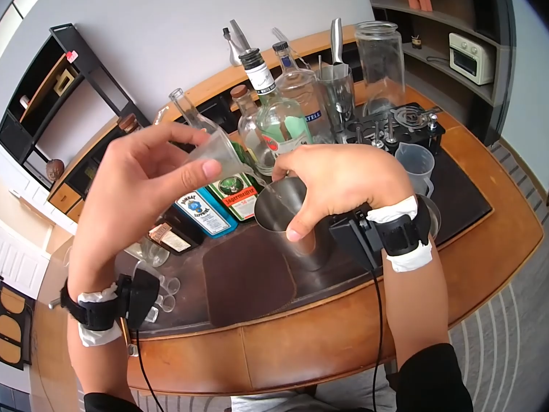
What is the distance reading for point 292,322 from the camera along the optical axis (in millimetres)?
329

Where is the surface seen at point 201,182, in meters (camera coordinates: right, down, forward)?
(-0.056, -0.018, 0.164)

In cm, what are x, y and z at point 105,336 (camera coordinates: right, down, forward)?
(-15.5, 12.1, 13.5)

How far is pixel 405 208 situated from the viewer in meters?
0.16

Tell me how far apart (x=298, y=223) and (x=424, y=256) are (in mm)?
129

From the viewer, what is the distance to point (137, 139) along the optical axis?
139 millimetres

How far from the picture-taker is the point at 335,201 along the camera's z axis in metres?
0.19

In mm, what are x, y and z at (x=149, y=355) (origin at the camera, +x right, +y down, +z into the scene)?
(-276, 336, 359)

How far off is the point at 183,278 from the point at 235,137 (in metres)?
0.34

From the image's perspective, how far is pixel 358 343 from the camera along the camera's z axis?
275 millimetres

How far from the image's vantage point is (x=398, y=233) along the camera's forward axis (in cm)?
16.4

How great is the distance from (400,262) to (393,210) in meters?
0.05

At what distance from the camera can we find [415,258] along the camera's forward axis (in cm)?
16.7

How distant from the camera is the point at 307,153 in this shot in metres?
0.20

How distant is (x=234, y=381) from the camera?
28.9 cm
